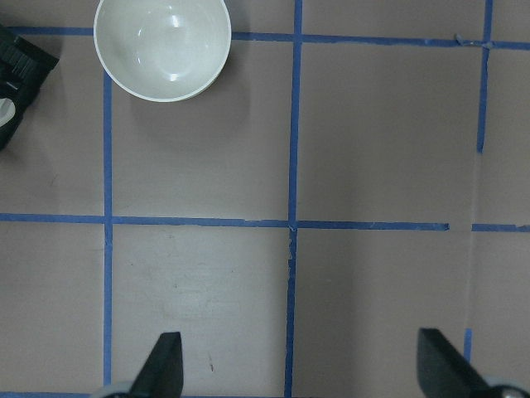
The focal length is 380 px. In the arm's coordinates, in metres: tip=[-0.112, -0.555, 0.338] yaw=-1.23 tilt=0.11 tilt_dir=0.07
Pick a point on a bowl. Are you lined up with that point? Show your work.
Bowl: pixel (162, 49)
Going straight down, the gripper lands at: (271, 241)
Gap right in the picture ≈ -0.134 m
Gap up in the picture ≈ 0.248 m
Picture right, in the arm's axes = (cos(yaw), sin(yaw)) = (cos(-1.23), sin(-1.23)) = (0.334, -0.942)
Picture up, in the arm's axes = (-sin(yaw), cos(yaw)) = (0.942, 0.334)
Move = gap right × picture right + gap up × picture up = -0.134 × (0.334, -0.942) + 0.248 × (0.942, 0.334) = (0.189, 0.209) m
Goal = tip + move = (-0.112, -0.555) + (0.189, 0.209) = (0.077, -0.346) m
Distance to move = √(0.189² + 0.209²) = 0.282 m
Lined up (within 0.02 m)? 0.282 ≥ 0.02, so no
